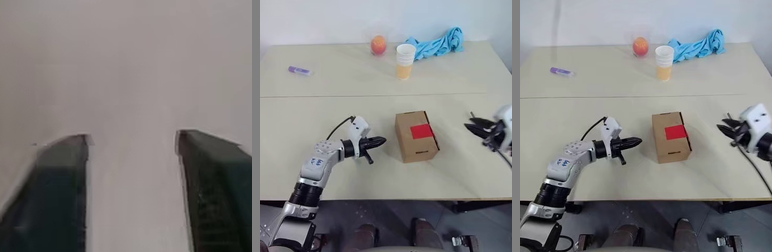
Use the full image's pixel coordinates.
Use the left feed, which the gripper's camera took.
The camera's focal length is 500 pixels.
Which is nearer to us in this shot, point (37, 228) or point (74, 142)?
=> Point (37, 228)
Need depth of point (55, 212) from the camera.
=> 68 mm
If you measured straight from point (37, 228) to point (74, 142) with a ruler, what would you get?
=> 27 mm
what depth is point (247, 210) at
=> 68 mm
